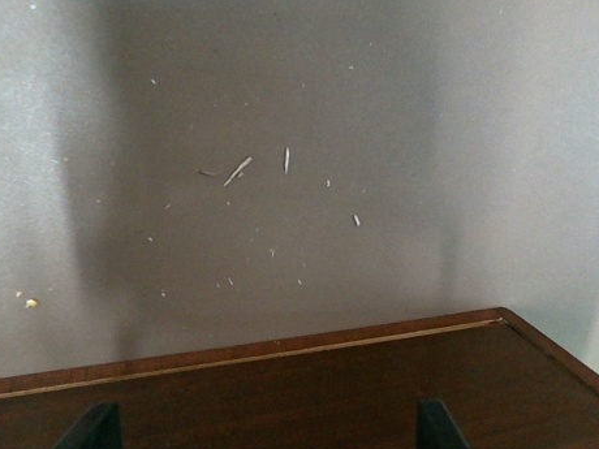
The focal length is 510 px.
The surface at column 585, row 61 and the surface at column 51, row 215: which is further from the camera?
the surface at column 585, row 61
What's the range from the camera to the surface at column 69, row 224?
21 cm
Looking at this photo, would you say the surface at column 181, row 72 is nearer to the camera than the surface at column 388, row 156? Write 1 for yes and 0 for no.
1
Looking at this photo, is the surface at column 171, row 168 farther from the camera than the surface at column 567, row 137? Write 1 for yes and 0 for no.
0
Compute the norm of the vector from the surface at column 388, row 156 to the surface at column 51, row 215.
15 cm
